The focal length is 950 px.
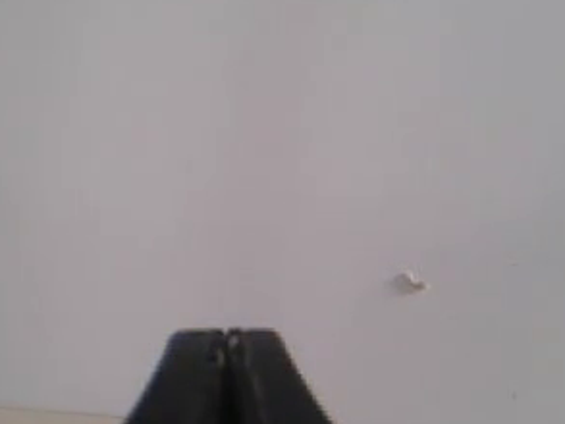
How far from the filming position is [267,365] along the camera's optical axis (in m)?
0.106

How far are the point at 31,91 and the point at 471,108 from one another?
1.016 ft

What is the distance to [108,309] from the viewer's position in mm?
710

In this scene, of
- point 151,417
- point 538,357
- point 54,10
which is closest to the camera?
point 151,417

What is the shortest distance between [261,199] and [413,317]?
14.6 centimetres

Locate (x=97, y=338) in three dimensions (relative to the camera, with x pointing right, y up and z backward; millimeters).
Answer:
(-140, -95, -717)

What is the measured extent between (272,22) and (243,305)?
8.35 inches

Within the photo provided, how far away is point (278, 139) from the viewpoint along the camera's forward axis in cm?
67.4

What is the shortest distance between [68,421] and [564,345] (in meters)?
0.375

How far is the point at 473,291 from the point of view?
28.22 inches

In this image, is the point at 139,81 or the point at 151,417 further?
the point at 139,81

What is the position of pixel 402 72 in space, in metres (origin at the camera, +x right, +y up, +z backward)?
(0.083, 0.098, -0.662)

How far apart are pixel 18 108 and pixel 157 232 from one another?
5.27 inches

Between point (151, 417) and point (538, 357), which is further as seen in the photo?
point (538, 357)

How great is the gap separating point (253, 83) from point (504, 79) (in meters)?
0.174

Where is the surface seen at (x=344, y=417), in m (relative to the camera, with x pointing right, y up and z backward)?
(0.046, -0.156, -0.746)

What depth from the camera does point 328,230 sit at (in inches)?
27.45

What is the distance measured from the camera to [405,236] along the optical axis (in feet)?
2.301

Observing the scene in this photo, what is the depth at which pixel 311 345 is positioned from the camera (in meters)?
0.726

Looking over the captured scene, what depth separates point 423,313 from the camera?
72.1cm

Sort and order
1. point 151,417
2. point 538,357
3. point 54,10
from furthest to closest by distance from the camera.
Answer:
point 538,357 > point 54,10 > point 151,417

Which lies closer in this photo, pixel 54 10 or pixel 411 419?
pixel 54 10

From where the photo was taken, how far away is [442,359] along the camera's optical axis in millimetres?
733
